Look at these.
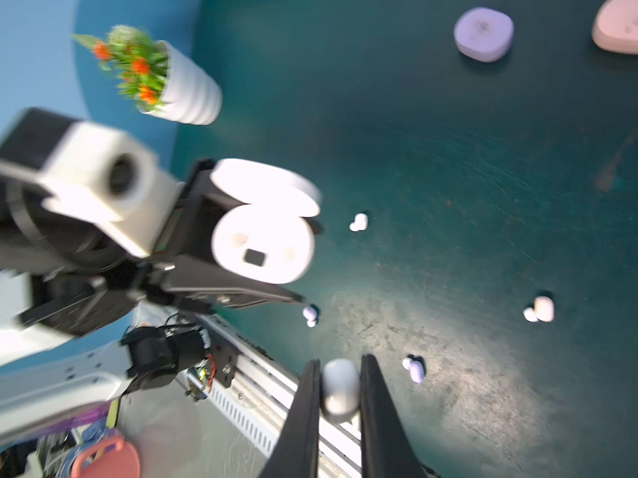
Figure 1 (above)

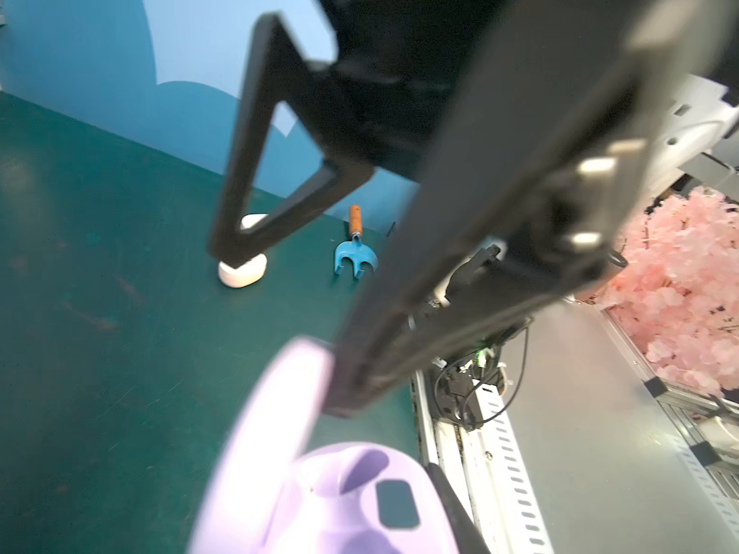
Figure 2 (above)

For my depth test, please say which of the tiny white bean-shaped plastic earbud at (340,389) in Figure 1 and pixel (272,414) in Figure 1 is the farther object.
Pixel (272,414) in Figure 1.

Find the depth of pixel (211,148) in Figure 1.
23.0 inches.

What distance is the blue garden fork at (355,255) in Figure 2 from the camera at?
20.2 inches.

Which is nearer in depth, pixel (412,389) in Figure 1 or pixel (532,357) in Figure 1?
Pixel (532,357) in Figure 1.

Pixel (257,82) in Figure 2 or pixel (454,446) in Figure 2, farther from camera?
Pixel (454,446) in Figure 2.

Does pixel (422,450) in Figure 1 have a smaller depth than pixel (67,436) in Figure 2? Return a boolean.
False

